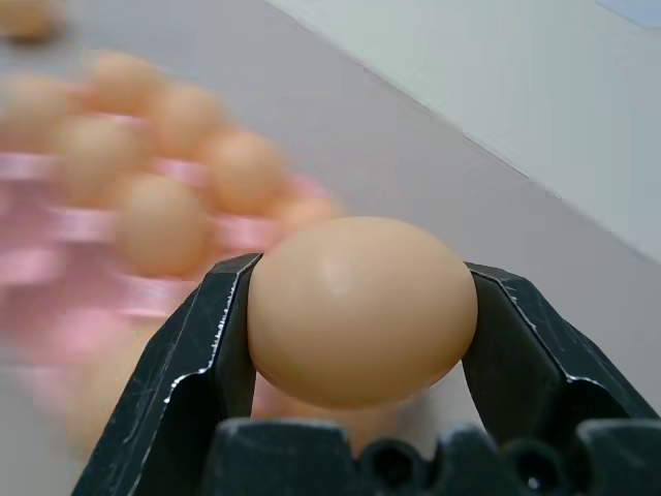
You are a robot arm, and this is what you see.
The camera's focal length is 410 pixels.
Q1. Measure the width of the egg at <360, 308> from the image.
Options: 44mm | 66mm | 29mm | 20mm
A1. 44mm

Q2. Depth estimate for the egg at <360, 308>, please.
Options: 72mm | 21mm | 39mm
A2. 72mm

